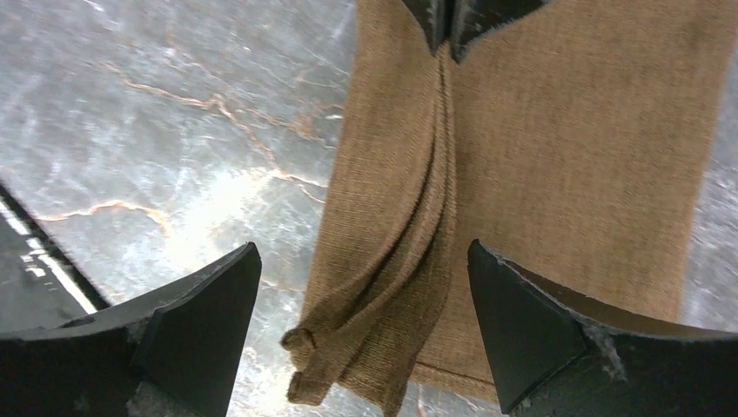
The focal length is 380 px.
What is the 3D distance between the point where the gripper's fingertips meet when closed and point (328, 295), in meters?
0.04

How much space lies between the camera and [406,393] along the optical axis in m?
0.19

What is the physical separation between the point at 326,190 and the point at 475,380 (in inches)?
4.65

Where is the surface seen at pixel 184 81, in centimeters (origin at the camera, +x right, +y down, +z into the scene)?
(-9.3, -6.5, 19.0)

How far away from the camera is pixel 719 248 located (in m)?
0.19

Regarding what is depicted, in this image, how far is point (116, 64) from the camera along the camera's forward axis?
0.19 meters

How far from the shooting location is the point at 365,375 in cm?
17.7

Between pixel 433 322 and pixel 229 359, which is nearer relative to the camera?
pixel 229 359

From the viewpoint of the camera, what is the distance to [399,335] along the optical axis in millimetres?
176

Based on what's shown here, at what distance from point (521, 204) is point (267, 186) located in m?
0.13

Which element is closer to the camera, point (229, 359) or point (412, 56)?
point (229, 359)

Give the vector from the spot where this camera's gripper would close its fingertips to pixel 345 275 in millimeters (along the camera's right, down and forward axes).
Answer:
(-9, 15, 33)

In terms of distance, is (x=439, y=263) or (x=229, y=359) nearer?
(x=229, y=359)

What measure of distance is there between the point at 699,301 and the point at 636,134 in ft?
0.30

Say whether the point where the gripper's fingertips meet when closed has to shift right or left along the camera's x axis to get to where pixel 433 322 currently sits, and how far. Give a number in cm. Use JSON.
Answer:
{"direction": "right", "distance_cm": 3.3}

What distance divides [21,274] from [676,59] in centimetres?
34.2

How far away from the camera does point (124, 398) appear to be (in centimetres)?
6.8

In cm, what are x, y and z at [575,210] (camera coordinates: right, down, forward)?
(10.2, 0.0, 18.3)

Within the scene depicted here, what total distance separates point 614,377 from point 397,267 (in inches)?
4.70

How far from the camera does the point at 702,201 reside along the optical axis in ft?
0.61

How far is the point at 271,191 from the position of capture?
0.622ft

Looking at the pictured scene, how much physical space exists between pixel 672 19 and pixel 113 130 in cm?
27.9

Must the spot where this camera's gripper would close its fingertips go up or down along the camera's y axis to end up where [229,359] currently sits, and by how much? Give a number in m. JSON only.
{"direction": "down", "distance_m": 0.030}

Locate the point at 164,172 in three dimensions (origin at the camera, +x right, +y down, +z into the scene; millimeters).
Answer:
(-103, -19, 190)

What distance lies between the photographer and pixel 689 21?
0.18 meters
